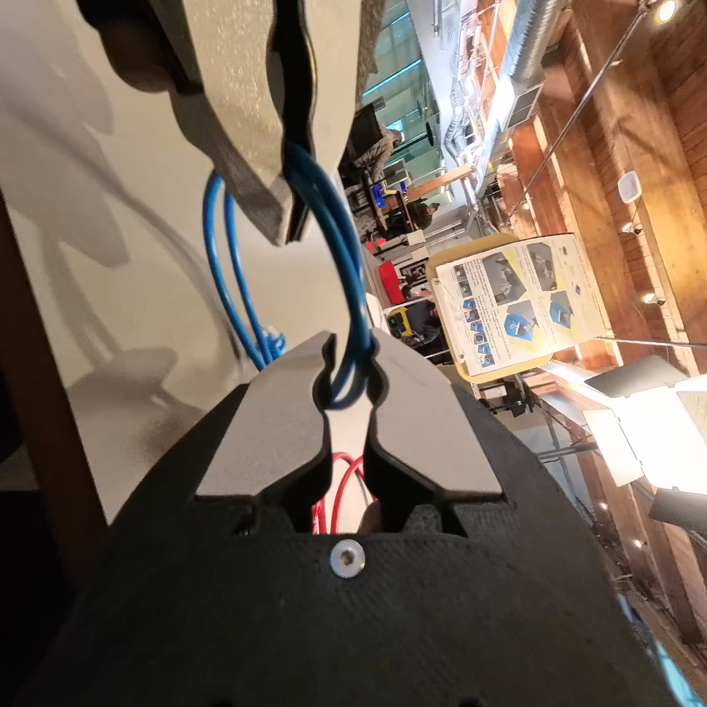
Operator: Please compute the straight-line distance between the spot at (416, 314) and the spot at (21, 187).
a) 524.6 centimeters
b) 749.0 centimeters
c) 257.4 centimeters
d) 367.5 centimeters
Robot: c
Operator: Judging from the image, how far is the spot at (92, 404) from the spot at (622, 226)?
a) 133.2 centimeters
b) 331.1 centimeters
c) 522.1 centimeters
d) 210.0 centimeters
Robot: c
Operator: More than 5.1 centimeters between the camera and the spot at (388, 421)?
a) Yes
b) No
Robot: a
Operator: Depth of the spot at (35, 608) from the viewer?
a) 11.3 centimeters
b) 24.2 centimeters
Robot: a
